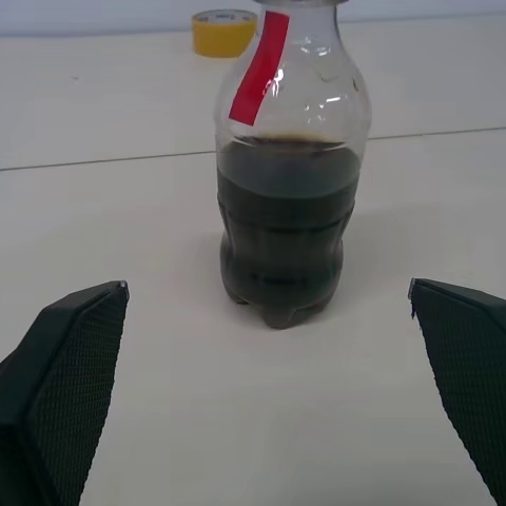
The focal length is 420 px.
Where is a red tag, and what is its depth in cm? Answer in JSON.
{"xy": [260, 69], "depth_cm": 15.4}
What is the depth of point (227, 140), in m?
0.166
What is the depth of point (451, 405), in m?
0.085
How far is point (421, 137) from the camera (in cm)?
35.7
